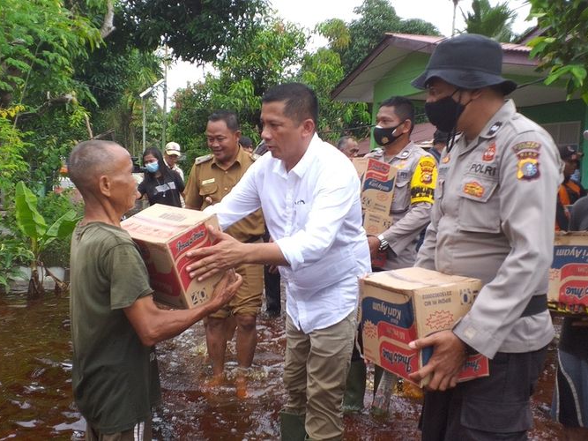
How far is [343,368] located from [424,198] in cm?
163

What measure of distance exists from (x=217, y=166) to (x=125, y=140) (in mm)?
25624

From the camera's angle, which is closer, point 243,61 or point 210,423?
point 210,423

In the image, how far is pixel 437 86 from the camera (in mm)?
2175

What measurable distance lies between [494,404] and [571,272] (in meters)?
0.95

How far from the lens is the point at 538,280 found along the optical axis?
1.88 m

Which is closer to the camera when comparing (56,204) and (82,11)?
(56,204)

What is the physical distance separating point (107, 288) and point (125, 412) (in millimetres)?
492

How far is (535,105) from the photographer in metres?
12.0

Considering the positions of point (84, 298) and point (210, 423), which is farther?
point (210, 423)

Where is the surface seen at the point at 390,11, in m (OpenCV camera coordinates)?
(4.18, -8.98, 25.53)

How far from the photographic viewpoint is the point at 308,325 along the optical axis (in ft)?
9.76

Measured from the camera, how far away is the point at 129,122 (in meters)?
29.4

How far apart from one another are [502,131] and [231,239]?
116 cm

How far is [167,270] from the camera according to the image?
7.73 ft

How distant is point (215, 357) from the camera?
4676 millimetres

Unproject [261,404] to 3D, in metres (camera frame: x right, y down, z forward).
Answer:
(-0.24, 1.34, 4.33)

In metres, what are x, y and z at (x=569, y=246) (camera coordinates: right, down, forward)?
(1.26, 0.12, 2.72)

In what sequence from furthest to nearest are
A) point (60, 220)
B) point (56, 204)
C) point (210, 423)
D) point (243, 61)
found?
point (243, 61)
point (56, 204)
point (60, 220)
point (210, 423)

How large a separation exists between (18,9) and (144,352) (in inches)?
253

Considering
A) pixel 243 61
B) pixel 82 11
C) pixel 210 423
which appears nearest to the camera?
pixel 210 423

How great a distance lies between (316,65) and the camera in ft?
59.9

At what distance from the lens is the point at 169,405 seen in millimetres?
4279
